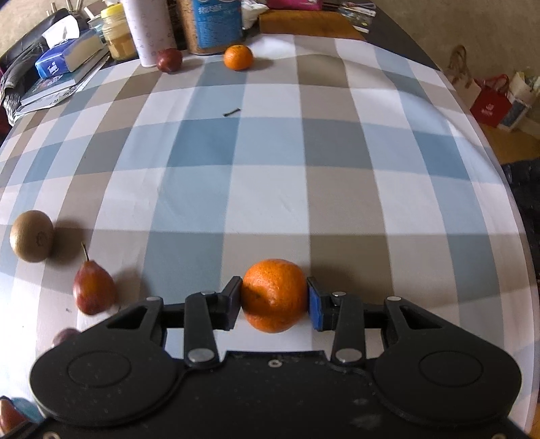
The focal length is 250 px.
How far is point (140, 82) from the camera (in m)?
0.28
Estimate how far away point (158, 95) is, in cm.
26.7
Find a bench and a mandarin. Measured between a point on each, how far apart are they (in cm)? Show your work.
Bench: at (270, 189), depth ≈ 20.6 cm
Mandarin: at (274, 295), depth ≈ 12.2 cm
Offset in the image plane ≈ 6.4 cm
Depth offset = 20.6 − 12.2 = 8.4 cm
Total distance = √(offset in the image plane² + depth offset²) = √(6.4² + 8.4²) = 10.6 cm
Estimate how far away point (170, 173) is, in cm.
21.3
